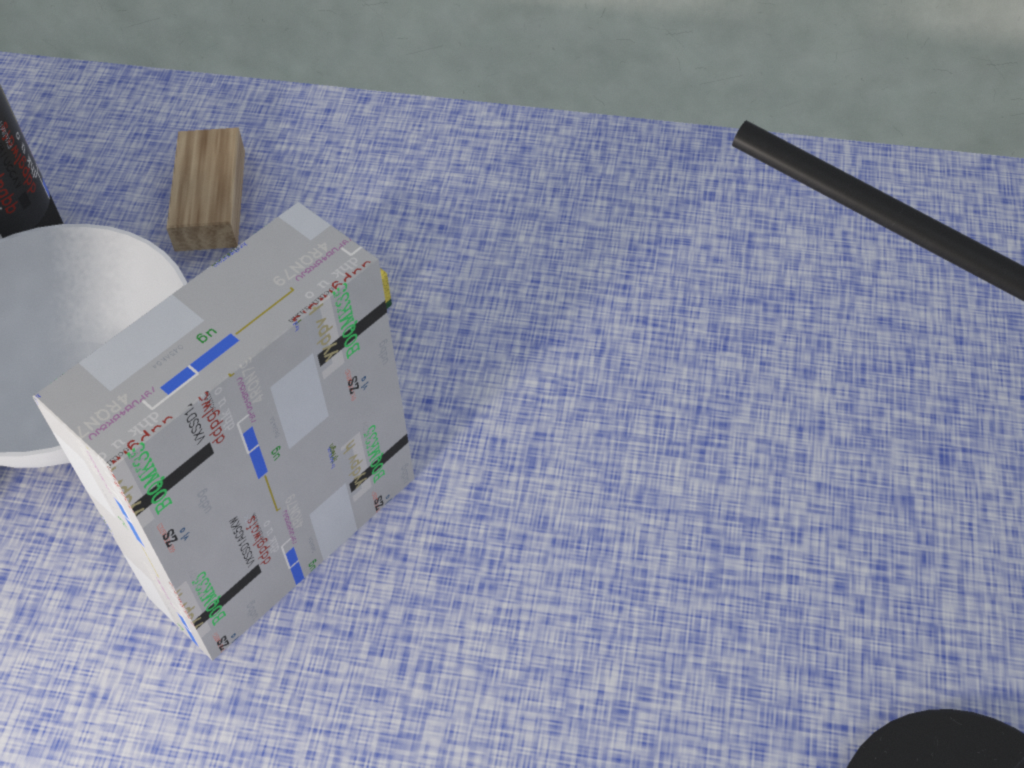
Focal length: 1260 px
<question>Work out whether the block located at x=206, y=190 or the box located at x=241, y=425 is the more distant one.</question>
<answer>the block</answer>
<question>What's the range from the camera to the spot at x=213, y=654? I need it in cm. Round it.</question>
<answer>73 centimetres</answer>
<question>Would you say the spot at x=178, y=135 is behind the spot at x=244, y=611, depth-wise, from the camera's view? (Y/N)</question>
<answer>Y</answer>
<question>Depth estimate for the spot at x=382, y=448, please. I need it in cm. Round it.</question>
<answer>74 centimetres</answer>
